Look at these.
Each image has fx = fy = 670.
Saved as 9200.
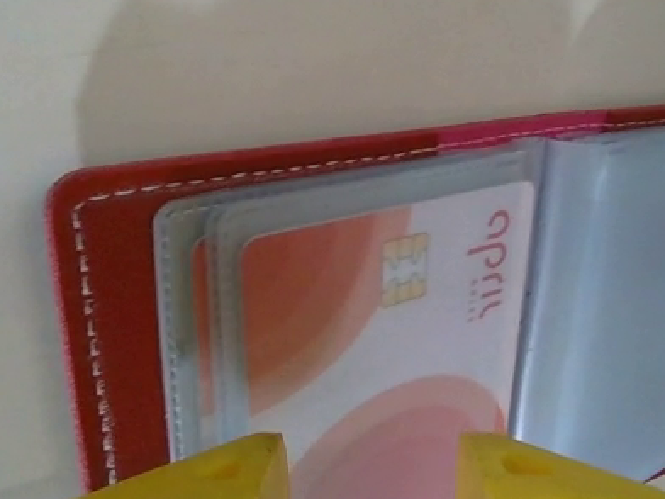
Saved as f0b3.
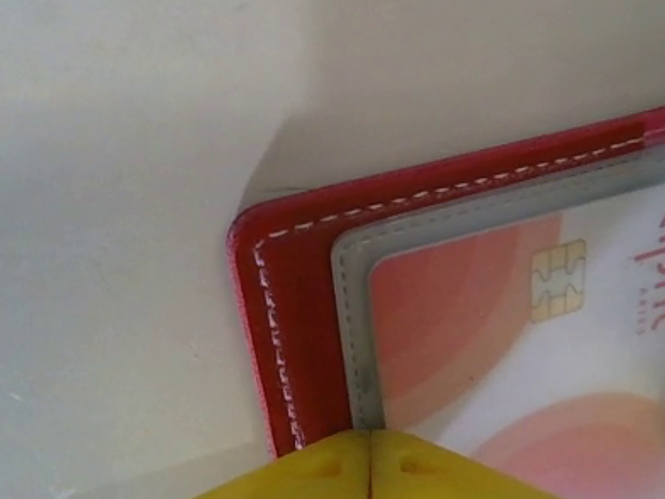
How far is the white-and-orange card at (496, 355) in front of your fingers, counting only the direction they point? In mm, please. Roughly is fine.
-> 8 mm
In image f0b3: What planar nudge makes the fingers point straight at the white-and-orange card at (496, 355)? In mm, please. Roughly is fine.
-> right: 18 mm; up: 13 mm
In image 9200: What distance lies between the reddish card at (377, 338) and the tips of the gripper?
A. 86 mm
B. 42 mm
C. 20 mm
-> C
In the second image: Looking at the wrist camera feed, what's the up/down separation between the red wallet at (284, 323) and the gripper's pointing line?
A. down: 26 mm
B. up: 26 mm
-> B
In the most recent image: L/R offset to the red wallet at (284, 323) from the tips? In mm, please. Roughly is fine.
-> left: 11 mm
